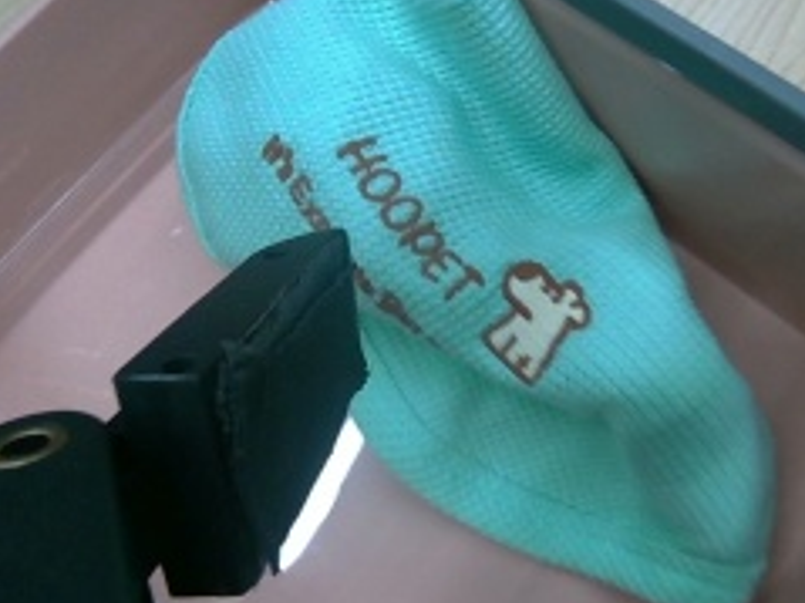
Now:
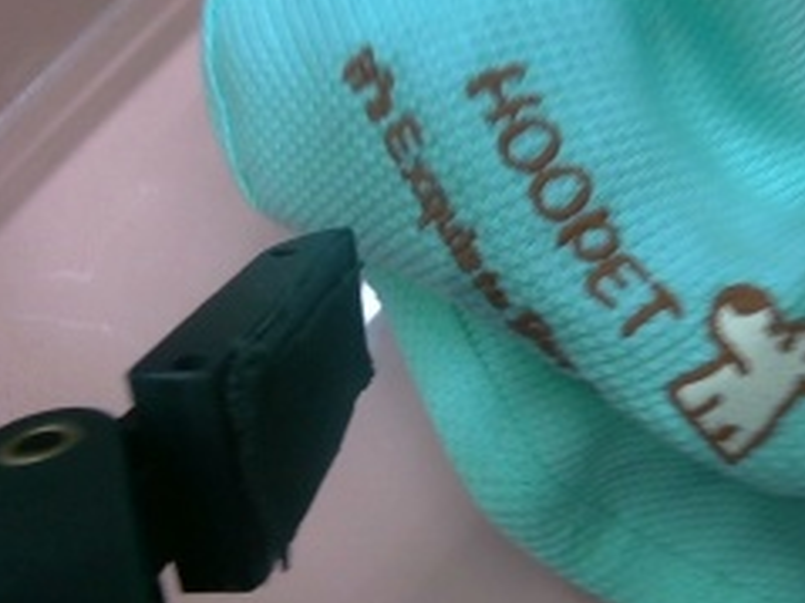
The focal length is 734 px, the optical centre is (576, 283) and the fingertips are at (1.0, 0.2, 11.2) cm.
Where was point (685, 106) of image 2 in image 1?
[501, 159]
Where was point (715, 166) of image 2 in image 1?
[519, 195]
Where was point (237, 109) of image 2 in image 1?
[199, 189]
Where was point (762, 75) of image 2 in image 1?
[538, 132]
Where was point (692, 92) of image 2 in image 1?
[505, 151]
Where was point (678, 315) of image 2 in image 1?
[481, 284]
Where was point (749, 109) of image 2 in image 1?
[542, 157]
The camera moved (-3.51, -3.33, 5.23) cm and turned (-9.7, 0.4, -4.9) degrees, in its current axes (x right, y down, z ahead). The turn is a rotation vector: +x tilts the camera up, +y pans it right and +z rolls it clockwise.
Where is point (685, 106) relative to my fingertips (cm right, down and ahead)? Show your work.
Same point in image 1: (501, 159)
Lens distortion: small
Corrected for the turn = (501, 159) rotated by (9.7, -0.4, 4.9) degrees = (509, 20)
Disparity in x = 509 − 685 = -176 px
Pixels from centre = 509 − 576 = -67 px
Depth = (focal length × move right − pixels from centre × move ahead) ÷ disparity = (734 × (-3.51) − (-67) × 5.23) ÷ (-176) = (-2576.34 − (-350.41)) ÷ (-176) = -2225.93 ÷ (-176) = 12.6 cm
Right of the camera = (x − centre x) × depth ÷ focal length = (685 − 576) × 12.6 ÷ 734 = 1.9 cm
Down from the camera = (y − centre y) × depth ÷ focal length = (106 − 283) × 12.6 ÷ 734 = -3.0 cm
From the fingertips = (right, down, depth) − fingertips = (1.9, -3.0, 12.6) − (1.0, 0.2, 11.2) = (0.9, -3.2, 1.4) cm
Would the fingertips close on that exact spot? no
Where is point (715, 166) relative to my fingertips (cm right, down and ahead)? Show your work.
Same point in image 1: (519, 195)
Lens distortion: small
Corrected for the turn = (519, 195) rotated by (9.7, -0.4, 4.9) degrees = (525, 60)
Disparity in x = 525 − 715 = -190 px
Pixels from centre = 525 − 576 = -51 px
Depth = (focal length × move right − pixels from centre × move ahead) ÷ disparity = (734 × (-3.51) − (-51) × 5.23) ÷ (-190) = (-2576.34 − (-266.73)) ÷ (-190) = -2309.61 ÷ (-190) = 12.2 cm
Right of the camera = (x − centre x) × depth ÷ focal length = (715 − 576) × 12.2 ÷ 734 = 2.3 cm
Down from the camera = (y − centre y) × depth ÷ focal length = (166 − 283) × 12.2 ÷ 734 = -1.9 cm
From the fingertips = (right, down, depth) − fingertips = (2.3, -1.9, 12.2) − (1.0, 0.2, 11.2) = (1.3, -2.1, 1.0) cm
Would the fingertips close on that exact spot? no
